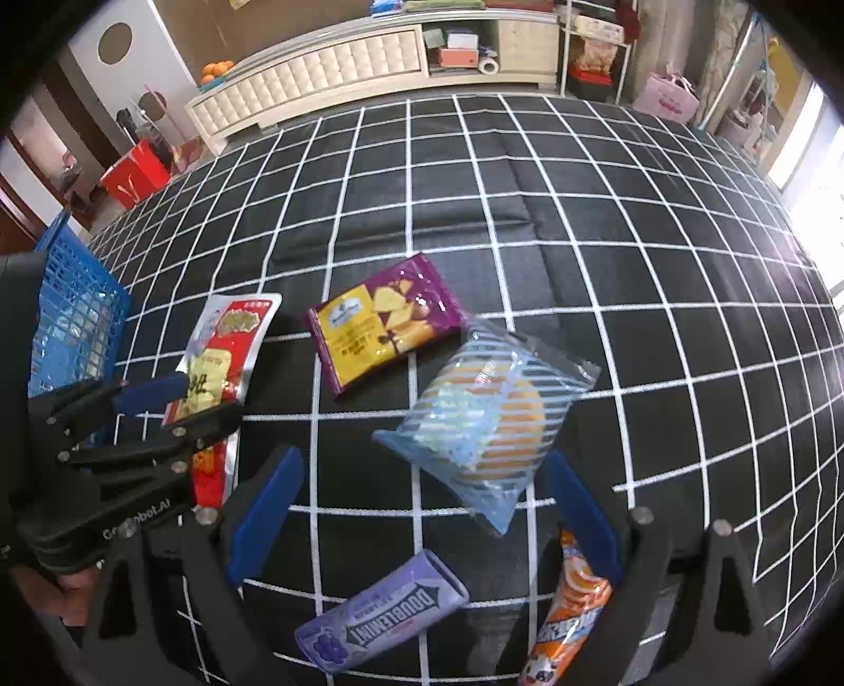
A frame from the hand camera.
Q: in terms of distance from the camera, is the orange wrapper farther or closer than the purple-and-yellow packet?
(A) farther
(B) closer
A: B
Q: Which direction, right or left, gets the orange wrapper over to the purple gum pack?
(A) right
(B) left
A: B
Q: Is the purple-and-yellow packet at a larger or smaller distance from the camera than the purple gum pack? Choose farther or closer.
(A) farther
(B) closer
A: A
